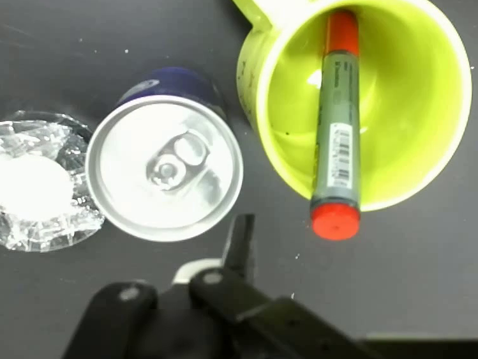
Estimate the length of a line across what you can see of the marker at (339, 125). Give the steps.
Physical span ~ 1.6 cm
Edge pixels: (318, 125), (359, 125)
Span in pixels = 359 - 318 = 41 px
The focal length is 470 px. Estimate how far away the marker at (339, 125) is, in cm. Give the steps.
Distance = focal length * physical span / span in pixels = 470 * 1.6 / 41 = 18.3 cm
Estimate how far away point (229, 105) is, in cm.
26.1
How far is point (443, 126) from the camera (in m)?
0.195
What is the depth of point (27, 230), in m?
0.242
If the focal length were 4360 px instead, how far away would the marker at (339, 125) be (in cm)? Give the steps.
Distance = focal length * physical span / span in pixels = 4360 * 1.6 / 41 = 170.1 cm
